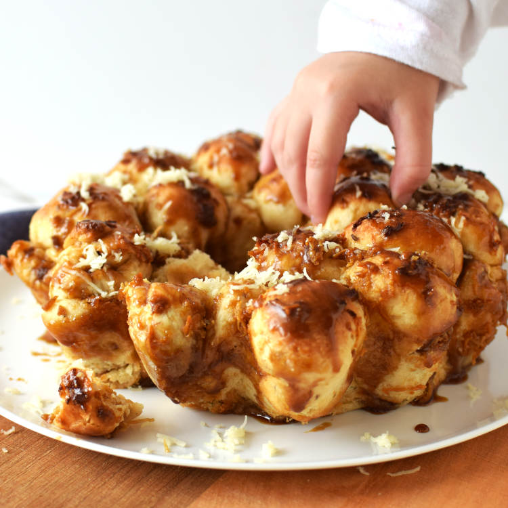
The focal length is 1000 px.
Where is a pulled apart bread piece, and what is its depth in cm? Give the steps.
Position in the image: (91, 406)
Edge pixels: (60, 397), (136, 417)
Size in the image = √((136 - 60)² + (417 - 397)²) = 79 px
Physical size ≈ 3.4 cm
Depth = focal length × physical size / size in the image = 1000 × 3.4 / 79 = 43.0 cm
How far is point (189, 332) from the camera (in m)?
0.43
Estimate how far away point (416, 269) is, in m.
0.43
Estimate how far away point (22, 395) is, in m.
0.47
